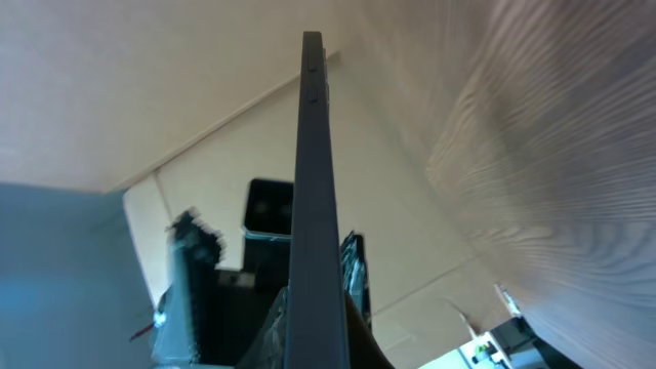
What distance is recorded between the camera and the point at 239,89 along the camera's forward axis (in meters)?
0.796

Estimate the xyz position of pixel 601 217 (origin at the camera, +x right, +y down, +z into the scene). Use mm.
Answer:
(211, 27, 251)

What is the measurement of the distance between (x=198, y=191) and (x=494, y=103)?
81.0 centimetres

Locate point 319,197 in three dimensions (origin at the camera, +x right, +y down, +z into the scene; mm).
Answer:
(-1, 4, 83)

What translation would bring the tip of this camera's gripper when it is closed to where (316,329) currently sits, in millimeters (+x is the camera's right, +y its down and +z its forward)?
(-1, -8, -34)

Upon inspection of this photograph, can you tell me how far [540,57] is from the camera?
0.681 feet

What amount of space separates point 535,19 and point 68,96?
0.681 m

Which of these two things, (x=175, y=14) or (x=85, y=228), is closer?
(x=175, y=14)

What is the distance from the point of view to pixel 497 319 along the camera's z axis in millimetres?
747

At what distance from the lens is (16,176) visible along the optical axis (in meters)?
0.686

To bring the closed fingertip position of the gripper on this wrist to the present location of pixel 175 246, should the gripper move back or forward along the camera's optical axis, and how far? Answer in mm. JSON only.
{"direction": "forward", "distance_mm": 41}

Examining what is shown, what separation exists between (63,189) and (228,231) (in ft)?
1.338

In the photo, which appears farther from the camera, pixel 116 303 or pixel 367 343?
pixel 116 303

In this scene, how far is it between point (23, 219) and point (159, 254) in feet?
5.077

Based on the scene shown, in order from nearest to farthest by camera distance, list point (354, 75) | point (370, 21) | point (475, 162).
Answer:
point (475, 162)
point (370, 21)
point (354, 75)

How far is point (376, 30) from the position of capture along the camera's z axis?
1.554 feet

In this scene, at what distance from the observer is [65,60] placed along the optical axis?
506 mm

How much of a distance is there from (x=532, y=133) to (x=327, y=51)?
66.4cm

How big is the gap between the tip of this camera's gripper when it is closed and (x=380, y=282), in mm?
751

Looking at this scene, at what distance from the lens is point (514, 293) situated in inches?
26.74

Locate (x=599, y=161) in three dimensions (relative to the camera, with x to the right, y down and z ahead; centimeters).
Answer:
(17.9, -1.4, 21.5)

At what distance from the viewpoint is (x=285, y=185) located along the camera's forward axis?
0.249 meters

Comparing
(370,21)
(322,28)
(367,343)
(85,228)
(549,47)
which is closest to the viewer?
(367,343)

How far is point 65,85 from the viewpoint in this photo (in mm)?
546

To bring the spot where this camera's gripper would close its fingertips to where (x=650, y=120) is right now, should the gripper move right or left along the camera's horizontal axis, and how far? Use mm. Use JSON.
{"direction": "right", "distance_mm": 164}

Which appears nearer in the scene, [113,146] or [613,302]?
[613,302]

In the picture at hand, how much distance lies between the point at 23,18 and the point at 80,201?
209.6 cm
